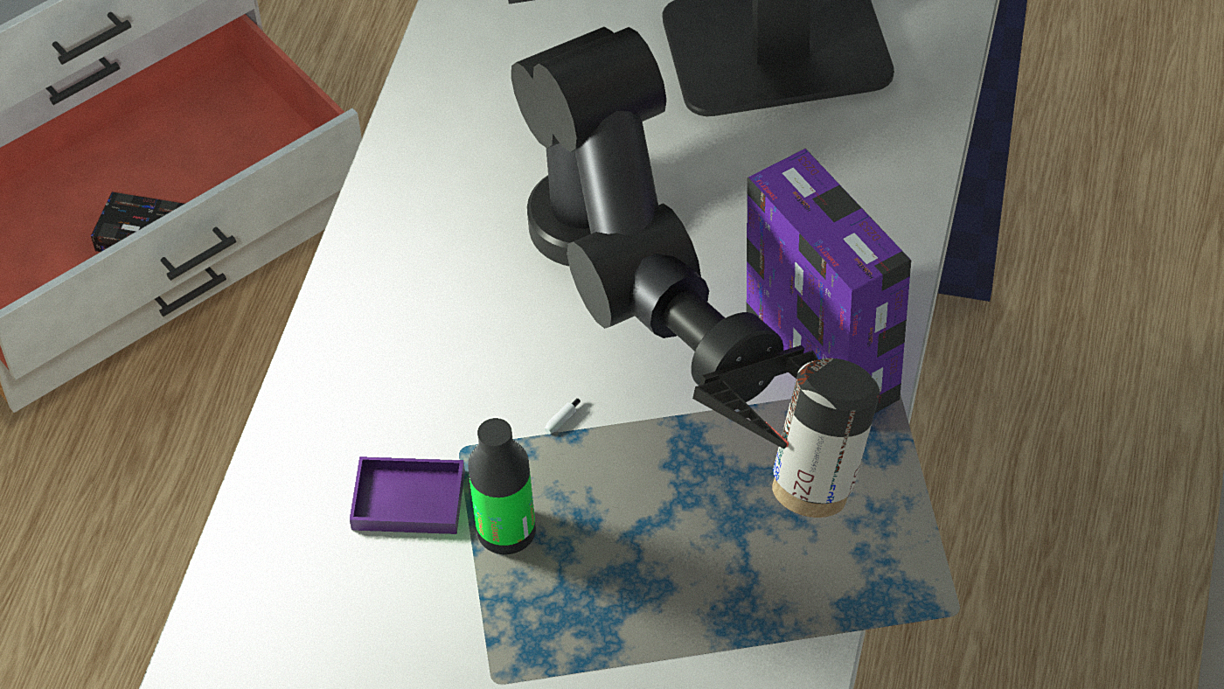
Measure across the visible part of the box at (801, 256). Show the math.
Physical size ≈ 20.7 cm
Edge pixels: (747, 199), (902, 363)
Size in the image = √((902 − 747)² + (363 − 199)²) = 226 px
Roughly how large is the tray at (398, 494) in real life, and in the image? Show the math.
Physical size ≈ 9.9 cm
Edge pixels: (353, 493), (461, 497)
Size in the image = √((461 − 353)² + (497 − 493)²) = 108 px
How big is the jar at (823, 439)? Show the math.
Physical size ≈ 13.7 cm
Edge pixels: (803, 515), (844, 361)
Size in the image = √((844 − 803)² + (515 − 361)²) = 159 px
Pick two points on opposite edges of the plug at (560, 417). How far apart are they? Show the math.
Physical size ≈ 4.6 cm
Edge pixels: (546, 432), (579, 399)
Size in the image = √((579 − 546)² + (432 − 399)²) = 47 px
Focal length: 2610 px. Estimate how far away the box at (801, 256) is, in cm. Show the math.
Distance = focal length × physical size ÷ size in the image = 2610 × 20.7 ÷ 226 = 239.1 cm
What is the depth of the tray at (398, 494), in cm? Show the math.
Distance = focal length × physical size ÷ size in the image = 2610 × 9.9 ÷ 108 = 239.2 cm
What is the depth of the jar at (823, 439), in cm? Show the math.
Distance = focal length × physical size ÷ size in the image = 2610 × 13.7 ÷ 159 = 224.9 cm
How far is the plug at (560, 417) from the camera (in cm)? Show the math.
Distance = focal length × physical size ÷ size in the image = 2610 × 4.6 ÷ 47 = 255.4 cm
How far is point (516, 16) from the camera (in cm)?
276.7
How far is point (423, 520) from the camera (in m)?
2.346
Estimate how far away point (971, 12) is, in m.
2.745
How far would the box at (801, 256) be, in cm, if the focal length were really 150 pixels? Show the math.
Distance = focal length × physical size ÷ size in the image = 150 × 20.7 ÷ 226 = 13.7 cm
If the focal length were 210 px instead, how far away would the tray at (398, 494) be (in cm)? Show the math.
Distance = focal length × physical size ÷ size in the image = 210 × 9.9 ÷ 108 = 19.2 cm
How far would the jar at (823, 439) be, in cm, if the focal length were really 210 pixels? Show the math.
Distance = focal length × physical size ÷ size in the image = 210 × 13.7 ÷ 159 = 18.1 cm
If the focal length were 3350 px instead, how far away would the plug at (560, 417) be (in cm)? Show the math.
Distance = focal length × physical size ÷ size in the image = 3350 × 4.6 ÷ 47 = 327.9 cm
